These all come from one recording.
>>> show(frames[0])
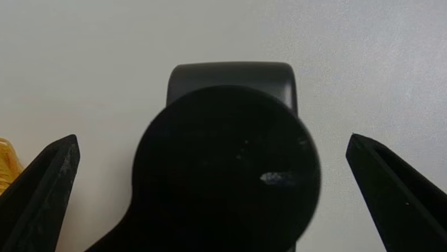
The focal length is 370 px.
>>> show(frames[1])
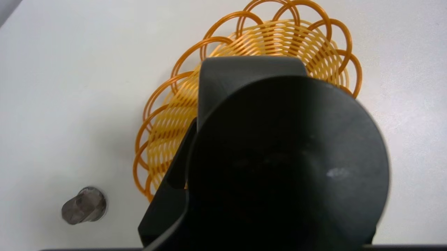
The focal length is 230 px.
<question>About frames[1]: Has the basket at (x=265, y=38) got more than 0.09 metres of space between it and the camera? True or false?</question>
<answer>True.</answer>
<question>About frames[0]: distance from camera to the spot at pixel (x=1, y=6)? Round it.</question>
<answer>0.22 metres.</answer>
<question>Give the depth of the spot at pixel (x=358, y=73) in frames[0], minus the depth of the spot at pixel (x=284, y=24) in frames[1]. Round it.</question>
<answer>0.03 metres.</answer>
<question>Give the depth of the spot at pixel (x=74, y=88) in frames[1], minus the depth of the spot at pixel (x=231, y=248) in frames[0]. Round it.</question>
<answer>0.18 metres.</answer>
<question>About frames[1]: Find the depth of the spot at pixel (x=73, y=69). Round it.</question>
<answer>0.24 metres.</answer>
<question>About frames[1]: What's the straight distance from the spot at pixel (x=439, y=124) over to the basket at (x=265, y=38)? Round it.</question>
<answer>0.16 metres.</answer>
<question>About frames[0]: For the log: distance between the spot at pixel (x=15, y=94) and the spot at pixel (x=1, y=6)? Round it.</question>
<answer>0.06 metres.</answer>
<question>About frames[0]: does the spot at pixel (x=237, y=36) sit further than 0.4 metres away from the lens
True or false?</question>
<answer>False.</answer>
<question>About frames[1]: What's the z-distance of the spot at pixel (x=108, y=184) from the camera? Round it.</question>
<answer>0.23 metres.</answer>
